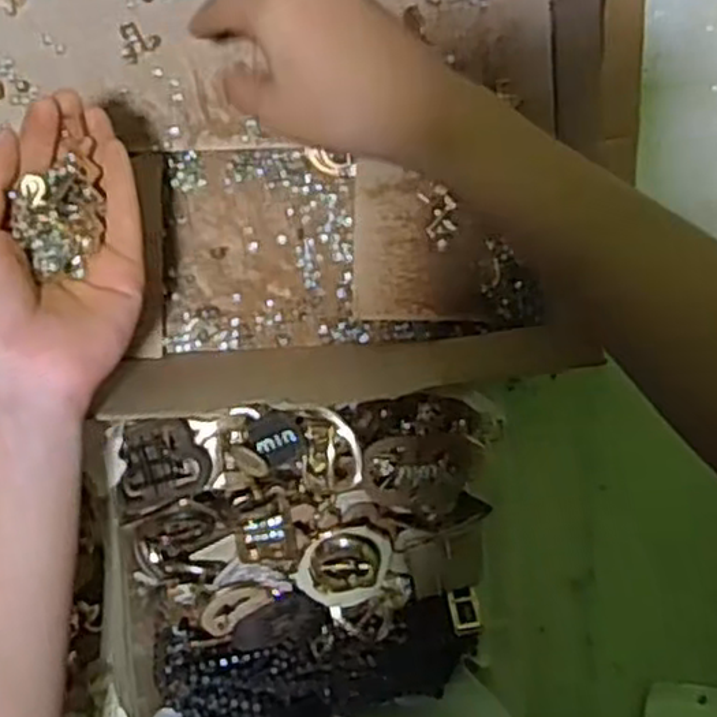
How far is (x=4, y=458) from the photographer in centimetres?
35.1

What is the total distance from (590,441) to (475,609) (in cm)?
11.2

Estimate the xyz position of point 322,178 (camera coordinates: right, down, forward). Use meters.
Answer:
(-0.019, -0.096, 0.493)

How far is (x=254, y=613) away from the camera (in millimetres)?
475

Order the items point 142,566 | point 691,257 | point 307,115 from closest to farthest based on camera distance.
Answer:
point 691,257, point 307,115, point 142,566

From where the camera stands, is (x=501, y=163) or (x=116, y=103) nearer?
(x=501, y=163)

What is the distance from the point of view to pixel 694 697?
53.7cm

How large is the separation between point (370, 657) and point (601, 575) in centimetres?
14.1

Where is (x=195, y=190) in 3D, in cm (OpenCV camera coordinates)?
(-8.6, -8.9, 49.1)

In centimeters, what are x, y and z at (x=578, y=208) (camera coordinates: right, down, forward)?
(8.0, -5.5, 33.8)

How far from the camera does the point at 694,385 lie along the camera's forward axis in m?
0.332

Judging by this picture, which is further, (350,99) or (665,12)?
(665,12)

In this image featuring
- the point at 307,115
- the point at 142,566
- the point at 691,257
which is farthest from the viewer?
the point at 142,566

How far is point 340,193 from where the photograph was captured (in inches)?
19.43

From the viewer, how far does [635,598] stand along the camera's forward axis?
1.739 ft

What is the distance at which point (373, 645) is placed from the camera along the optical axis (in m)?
0.490

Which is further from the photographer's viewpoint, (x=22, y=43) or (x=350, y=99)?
(x=22, y=43)

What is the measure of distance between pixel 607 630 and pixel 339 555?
0.584 feet

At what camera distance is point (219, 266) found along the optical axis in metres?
0.495

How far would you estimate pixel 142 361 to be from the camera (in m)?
0.484

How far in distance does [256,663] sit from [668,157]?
0.352 m

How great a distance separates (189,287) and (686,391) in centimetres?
26.8

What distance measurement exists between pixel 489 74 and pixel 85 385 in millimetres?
267
